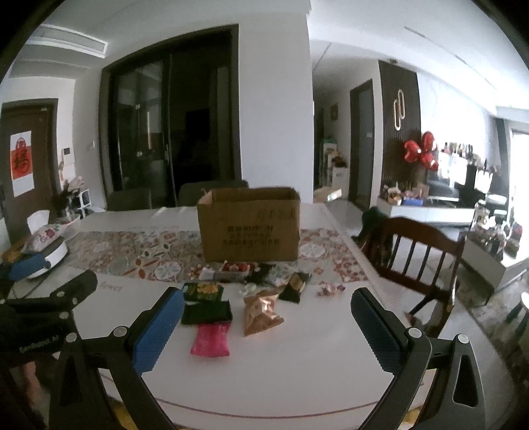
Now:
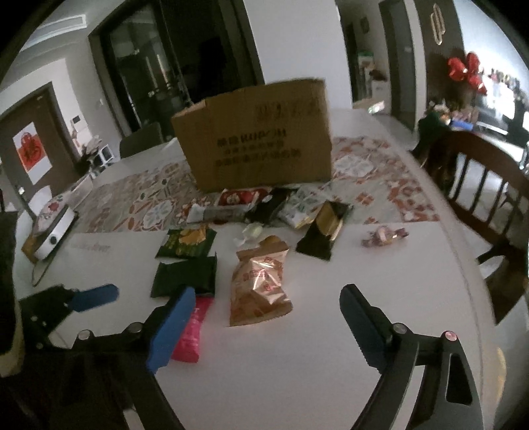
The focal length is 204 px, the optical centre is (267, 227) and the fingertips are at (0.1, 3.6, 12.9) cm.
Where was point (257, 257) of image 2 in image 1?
[261, 297]
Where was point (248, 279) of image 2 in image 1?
[258, 307]
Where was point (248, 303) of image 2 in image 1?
[258, 321]
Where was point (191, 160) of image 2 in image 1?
[204, 236]
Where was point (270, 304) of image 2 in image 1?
[271, 319]
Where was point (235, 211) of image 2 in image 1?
[237, 275]
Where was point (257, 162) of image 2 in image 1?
[251, 245]
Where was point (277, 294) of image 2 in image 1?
[274, 315]
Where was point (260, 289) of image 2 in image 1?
[265, 312]
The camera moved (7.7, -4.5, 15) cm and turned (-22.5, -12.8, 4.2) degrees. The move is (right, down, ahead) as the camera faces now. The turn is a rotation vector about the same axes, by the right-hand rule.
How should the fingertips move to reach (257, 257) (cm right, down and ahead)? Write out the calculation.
In image 1: (261, 297)
Lens distortion: small
Corrected for the turn = (261, 297) rotated by (22.5, 12.8, -4.2) degrees = (309, 213)
Disparity in x = 309 - 257 = 52 px
Pixels from centre = 309 - 267 = 42 px
Depth = (focal length · move right - pixels from centre · move ahead) / disparity = (204 · 7.7 - 42 · 15) / 52 = (1570.8 - 630) / 52 = 940.8 / 52 = 18.1 cm
Right of the camera = (x - centre x) · depth / focal length = (257 - 267) · 18.1 / 204 = -0.9 cm
Down from the camera = (y - centre y) · depth / focal length = (257 - 227) · 18.1 / 204 = 2.7 cm
From the fingertips = (right, down, depth) - fingertips = (-0.9, 2.7, 18.1) - (0.1, 3.6, 12.9) = (-1.0, -0.9, 5.2) cm
Is that point where the fingertips would close? no
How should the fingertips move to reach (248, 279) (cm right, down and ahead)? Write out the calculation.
In image 1: (258, 307)
Lens distortion: small
Corrected for the turn = (258, 307) rotated by (22.5, 12.8, -4.2) degrees = (306, 222)
Disparity in x = 306 - 248 = 58 px
Pixels from centre = 306 - 267 = 39 px
Depth = (focal length · move right - pixels from centre · move ahead) / disparity = (204 · 7.7 - 39 · 15) / 58 = (1570.8 - 585) / 58 = 985.8 / 58 = 17.0 cm
Right of the camera = (x - centre x) · depth / focal length = (248 - 267) · 17.0 / 204 = -1.6 cm
Down from the camera = (y - centre y) · depth / focal length = (279 - 227) · 17.0 / 204 = 4.3 cm
From the fingertips = (right, down, depth) - fingertips = (-1.6, 4.3, 17.0) - (0.1, 3.6, 12.9) = (-1.7, 0.7, 4.1) cm
Is that point where the fingertips would close? no
